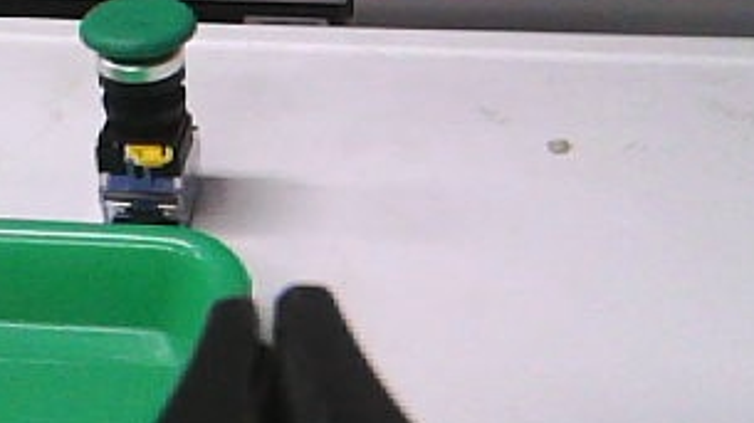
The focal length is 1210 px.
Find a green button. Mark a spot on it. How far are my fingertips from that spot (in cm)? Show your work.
Where the fingertips would meet: at (290, 387), depth ~ 11.7 cm
Green button: at (132, 30), depth ~ 39.0 cm
Ahead = object depth - fingertip depth = 39.0 - 11.7 = 27.3 cm
Right of the fingertips ~ -4.4 cm
Down from the fingertips ~ -3.9 cm
Total distance = sqrt(ahead**2 + right**2 + down**2) = sqrt(27.3**2 + (-4.4)**2 + (-3.9)**2) = 27.9 cm
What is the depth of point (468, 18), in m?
0.55
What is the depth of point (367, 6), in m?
0.56
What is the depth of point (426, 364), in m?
0.36
